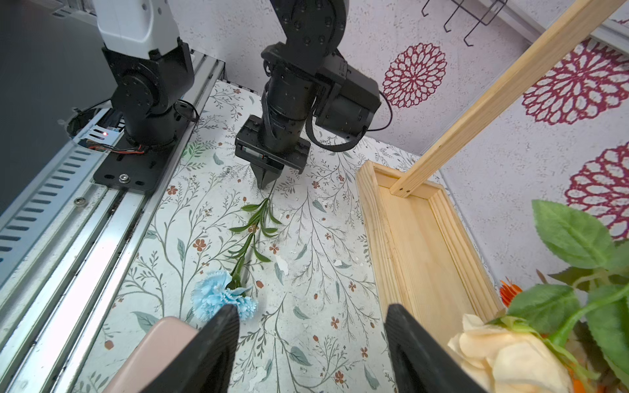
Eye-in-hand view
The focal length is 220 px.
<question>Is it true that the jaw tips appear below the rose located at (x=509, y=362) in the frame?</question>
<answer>No.</answer>
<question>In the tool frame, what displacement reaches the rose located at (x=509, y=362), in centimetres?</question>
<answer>The fingertips will meet the rose located at (x=509, y=362) after a gripper-frame move of 11.8 centimeters right, 5.7 centimeters down and 1.4 centimeters forward.</answer>
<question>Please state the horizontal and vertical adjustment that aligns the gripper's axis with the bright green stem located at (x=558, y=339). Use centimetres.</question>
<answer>15.5 centimeters right and 5.2 centimeters down should do it.</answer>
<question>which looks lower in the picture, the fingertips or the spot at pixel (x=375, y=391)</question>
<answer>In the picture, the spot at pixel (x=375, y=391) appears lower than the fingertips.</answer>
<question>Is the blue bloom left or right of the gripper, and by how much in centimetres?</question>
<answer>11.1 centimeters left or so.</answer>
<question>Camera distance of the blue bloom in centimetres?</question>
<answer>Around 23.8 centimeters.</answer>
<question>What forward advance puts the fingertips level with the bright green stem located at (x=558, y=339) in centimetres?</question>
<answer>It's 2.4 centimeters.</answer>
